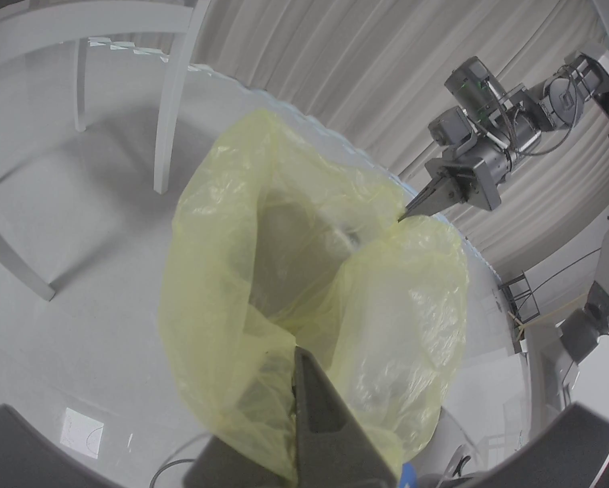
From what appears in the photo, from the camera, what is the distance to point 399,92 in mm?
1037

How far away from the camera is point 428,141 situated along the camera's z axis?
1247 millimetres

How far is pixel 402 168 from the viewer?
4.717ft

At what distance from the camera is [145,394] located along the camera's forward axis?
0.222 meters

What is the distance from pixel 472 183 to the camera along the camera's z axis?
16.4 centimetres

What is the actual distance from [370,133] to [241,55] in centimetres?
94.6

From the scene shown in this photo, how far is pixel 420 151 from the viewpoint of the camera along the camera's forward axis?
1.319 metres

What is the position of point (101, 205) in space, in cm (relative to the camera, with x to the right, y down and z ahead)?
(-43.5, -8.5, 32.1)

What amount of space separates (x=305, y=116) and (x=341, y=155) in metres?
0.347

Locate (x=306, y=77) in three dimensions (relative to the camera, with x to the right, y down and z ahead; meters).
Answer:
(0.030, -0.963, 1.003)

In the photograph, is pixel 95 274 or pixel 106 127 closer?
pixel 95 274

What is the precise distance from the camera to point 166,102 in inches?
10.35

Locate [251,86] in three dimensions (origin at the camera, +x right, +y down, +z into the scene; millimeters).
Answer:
(-302, -946, 1033)

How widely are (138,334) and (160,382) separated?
8.7 cm

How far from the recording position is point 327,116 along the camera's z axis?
1.188m

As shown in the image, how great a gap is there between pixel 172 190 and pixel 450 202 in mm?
546

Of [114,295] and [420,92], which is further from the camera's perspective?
[420,92]

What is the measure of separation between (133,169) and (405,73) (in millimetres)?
1418

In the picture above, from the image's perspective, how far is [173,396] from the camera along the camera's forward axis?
0.247 metres

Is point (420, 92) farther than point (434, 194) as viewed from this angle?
Yes

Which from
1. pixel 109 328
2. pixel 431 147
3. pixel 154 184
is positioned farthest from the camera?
pixel 431 147

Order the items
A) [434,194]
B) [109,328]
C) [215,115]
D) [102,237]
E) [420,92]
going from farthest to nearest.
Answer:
[420,92]
[215,115]
[102,237]
[109,328]
[434,194]

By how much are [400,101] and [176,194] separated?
134.9cm
